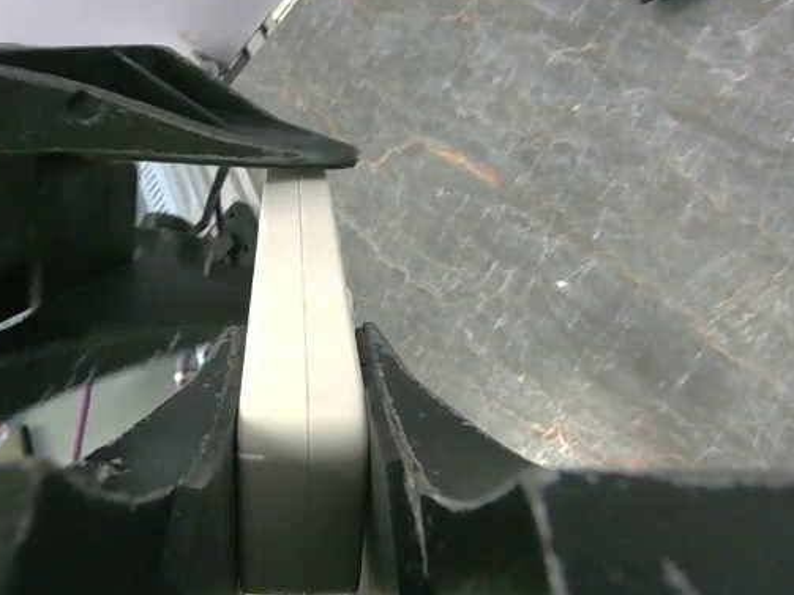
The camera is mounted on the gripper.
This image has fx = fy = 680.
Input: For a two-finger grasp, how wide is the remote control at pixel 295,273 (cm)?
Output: 1.9 cm
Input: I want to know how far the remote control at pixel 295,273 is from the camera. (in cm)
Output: 14.3 cm
